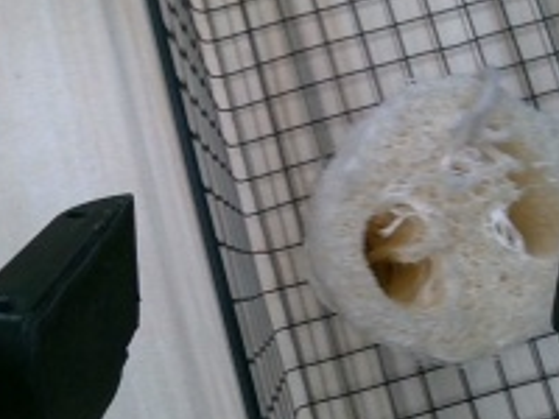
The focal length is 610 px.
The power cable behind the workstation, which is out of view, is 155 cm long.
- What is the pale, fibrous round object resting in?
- It is resting in a dark wire mesh basket.
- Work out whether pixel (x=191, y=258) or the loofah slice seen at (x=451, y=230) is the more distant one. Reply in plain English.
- The more distant is pixel (x=191, y=258).
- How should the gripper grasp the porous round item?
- Gently, by its opposite outer edges.
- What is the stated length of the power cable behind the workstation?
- The power cable is stated to be 155 cm long.
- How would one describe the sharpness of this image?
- Somewhat soft and low in resolution.
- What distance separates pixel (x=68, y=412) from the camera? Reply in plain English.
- The depth is 0.073 metres.
